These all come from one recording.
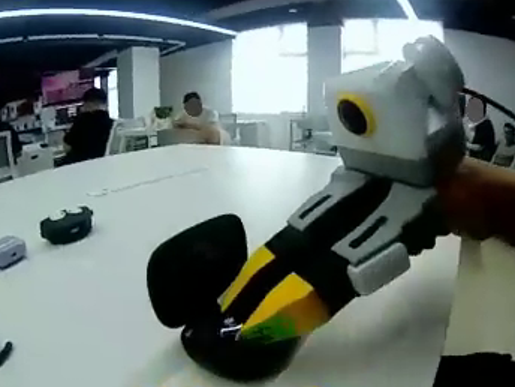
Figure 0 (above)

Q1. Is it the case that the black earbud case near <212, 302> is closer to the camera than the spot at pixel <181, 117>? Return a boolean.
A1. true

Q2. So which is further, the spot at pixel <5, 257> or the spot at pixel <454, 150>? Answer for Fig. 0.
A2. the spot at pixel <5, 257>

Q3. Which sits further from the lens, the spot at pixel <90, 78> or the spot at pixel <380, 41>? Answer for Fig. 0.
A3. the spot at pixel <380, 41>

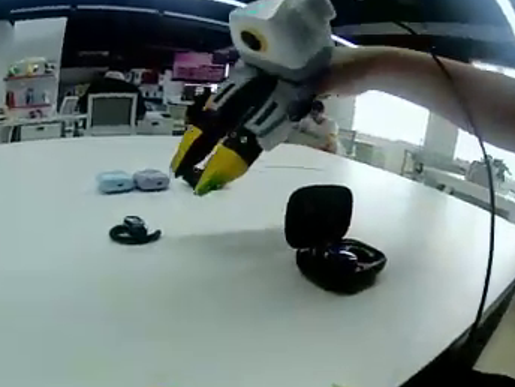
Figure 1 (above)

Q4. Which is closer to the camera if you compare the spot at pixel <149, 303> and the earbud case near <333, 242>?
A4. the spot at pixel <149, 303>

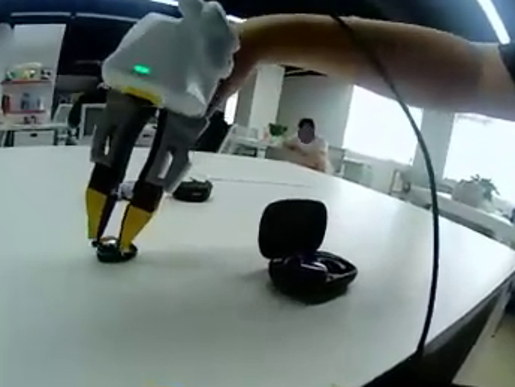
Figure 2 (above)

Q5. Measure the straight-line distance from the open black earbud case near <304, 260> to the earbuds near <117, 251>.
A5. 0.16 m

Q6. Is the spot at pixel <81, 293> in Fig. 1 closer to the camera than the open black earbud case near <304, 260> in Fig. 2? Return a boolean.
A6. true

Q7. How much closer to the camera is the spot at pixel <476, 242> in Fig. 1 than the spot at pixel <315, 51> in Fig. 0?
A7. 4.42 m

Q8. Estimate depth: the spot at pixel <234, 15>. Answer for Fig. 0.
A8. 4.74 m

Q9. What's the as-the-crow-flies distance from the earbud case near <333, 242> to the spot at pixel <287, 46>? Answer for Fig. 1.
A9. 0.17 m

